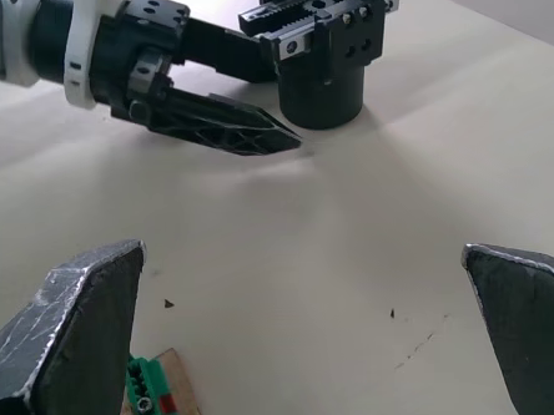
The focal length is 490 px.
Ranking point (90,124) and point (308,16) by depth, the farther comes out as point (90,124).
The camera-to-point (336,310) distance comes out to 7.6 inches.
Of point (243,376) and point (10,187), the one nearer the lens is point (243,376).
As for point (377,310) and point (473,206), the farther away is point (473,206).
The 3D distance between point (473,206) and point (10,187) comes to 9.2 inches.
